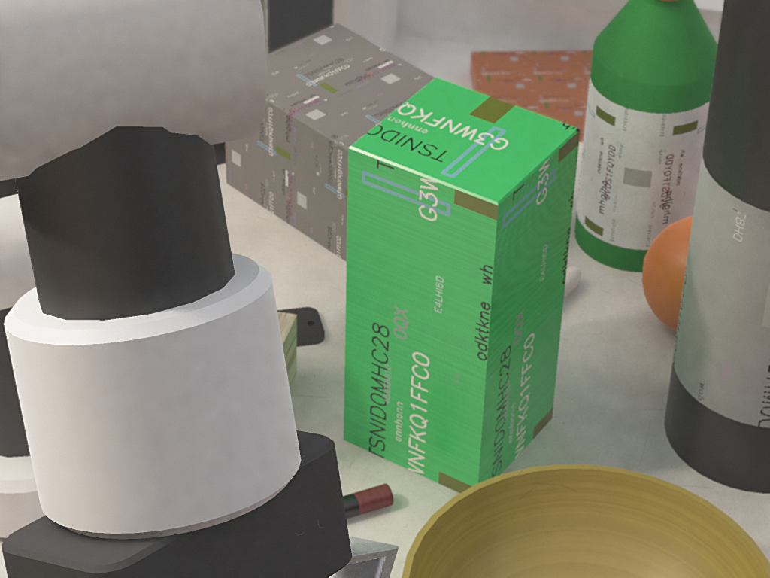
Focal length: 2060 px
> Quick one: depth of the box at (456, 281)? Tell me briefly.
Somewhere near 0.883 m.
> What's the difference between how far the spot at pixel (293, 220) is and how far the spot at pixel (101, 118) is from the camera? Tell me briefly.
Roughly 0.604 m farther from the camera.
> How far from the camera would you say the spot at pixel (227, 144) is? Answer in a sentence.
I'd estimate 1.129 m.
> From the camera, how far is the spot at pixel (119, 564)? Answer in a sentence.
I'd say 0.523 m.
> Of the two, the spot at pixel (13, 297) and the spot at pixel (339, 293), which is closest to the camera? Answer in a sentence.
The spot at pixel (13, 297) is closer to the camera.
> What is the distance between the camera and the spot at pixel (574, 217)? Tell me briefly.
About 1.130 m from the camera.
